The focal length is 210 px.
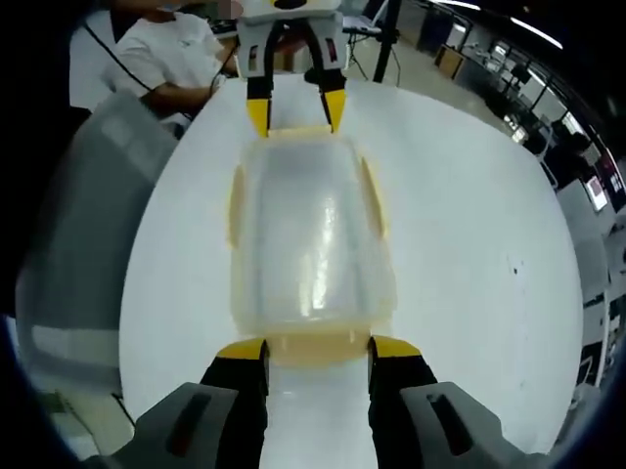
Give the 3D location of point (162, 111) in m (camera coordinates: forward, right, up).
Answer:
(0.431, -0.494, 0.414)

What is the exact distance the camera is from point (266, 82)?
14.9 cm

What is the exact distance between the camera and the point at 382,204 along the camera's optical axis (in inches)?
9.72

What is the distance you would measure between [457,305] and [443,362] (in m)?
0.07

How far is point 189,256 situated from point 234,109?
0.29 m

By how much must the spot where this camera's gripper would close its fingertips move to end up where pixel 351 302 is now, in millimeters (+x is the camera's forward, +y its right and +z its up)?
(45, 19, 1)

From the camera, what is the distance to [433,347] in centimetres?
18.4

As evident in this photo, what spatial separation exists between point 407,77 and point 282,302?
11.133 ft

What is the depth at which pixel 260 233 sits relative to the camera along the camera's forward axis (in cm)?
19.6

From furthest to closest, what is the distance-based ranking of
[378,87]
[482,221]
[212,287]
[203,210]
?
[378,87]
[482,221]
[203,210]
[212,287]

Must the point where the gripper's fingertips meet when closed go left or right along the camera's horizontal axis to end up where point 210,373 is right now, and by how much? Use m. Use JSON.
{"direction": "left", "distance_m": 0.056}

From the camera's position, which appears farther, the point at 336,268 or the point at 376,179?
the point at 376,179

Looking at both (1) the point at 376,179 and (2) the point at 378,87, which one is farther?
(2) the point at 378,87

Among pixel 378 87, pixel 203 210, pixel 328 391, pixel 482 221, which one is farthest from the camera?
pixel 378 87

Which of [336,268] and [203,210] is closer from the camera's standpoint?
[336,268]

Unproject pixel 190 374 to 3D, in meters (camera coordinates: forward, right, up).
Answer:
(0.157, -0.135, -0.145)

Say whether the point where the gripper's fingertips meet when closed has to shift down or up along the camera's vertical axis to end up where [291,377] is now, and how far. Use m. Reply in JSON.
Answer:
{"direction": "down", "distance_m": 0.079}

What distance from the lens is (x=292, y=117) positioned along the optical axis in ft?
1.02

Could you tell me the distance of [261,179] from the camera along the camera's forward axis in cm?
22.1

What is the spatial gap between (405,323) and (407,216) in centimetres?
13.2

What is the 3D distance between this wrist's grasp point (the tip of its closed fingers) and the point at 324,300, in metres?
0.04

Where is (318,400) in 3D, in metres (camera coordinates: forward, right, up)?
(0.161, 0.002, -0.159)

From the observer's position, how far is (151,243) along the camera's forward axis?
20.7 centimetres

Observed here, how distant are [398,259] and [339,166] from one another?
0.13 m

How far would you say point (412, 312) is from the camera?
0.654 ft

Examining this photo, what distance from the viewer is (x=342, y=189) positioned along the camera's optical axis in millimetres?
220
